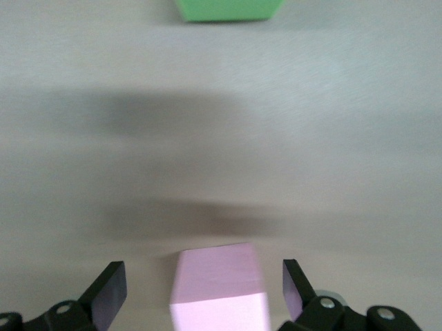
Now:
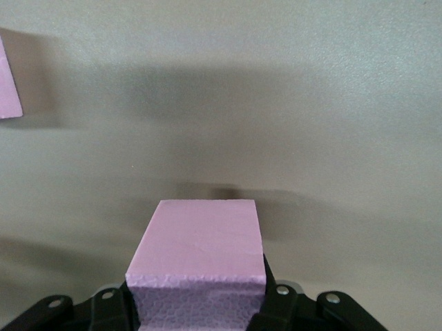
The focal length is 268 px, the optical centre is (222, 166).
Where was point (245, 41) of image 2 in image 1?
[104, 97]
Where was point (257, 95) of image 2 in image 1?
[119, 139]
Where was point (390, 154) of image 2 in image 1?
[229, 184]
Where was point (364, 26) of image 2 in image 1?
[194, 88]
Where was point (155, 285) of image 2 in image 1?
moved
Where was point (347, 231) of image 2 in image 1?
[208, 248]
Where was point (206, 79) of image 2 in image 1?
[75, 126]
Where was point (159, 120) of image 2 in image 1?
[37, 161]
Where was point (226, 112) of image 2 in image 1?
[95, 153]
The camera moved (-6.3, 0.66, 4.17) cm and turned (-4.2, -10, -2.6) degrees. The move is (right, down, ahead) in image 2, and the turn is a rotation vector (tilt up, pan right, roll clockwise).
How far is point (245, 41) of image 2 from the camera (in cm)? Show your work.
Same point in image 1: (104, 97)
Lens distortion: small
With the camera's turn undone = (104, 97) rotated by (4.2, 10, 2.6) degrees = (158, 76)
Disparity in x = 158 − 245 = -87 px
Pixels from centre = 158 − 222 = -64 px
Depth = (focal length × move right − pixels from centre × move ahead) ÷ disparity = (268 × (-6.3) − (-64) × 4.17) ÷ (-87) = (-1688.4 − (-266.88)) ÷ (-87) = -1421.52 ÷ (-87) = 16.3 cm
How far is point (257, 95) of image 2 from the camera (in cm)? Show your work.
Same point in image 1: (119, 139)
Lens distortion: small
With the camera's turn undone = (119, 139) rotated by (4.2, 10, 2.6) degrees = (171, 117)
Disparity in x = 171 − 257 = -86 px
Pixels from centre = 171 − 222 = -51 px
Depth = (focal length × move right − pixels from centre × move ahead) ÷ disparity = (268 × (-6.3) − (-51) × 4.17) ÷ (-86) = (-1688.4 − (-212.67)) ÷ (-86) = -1475.73 ÷ (-86) = 17.2 cm
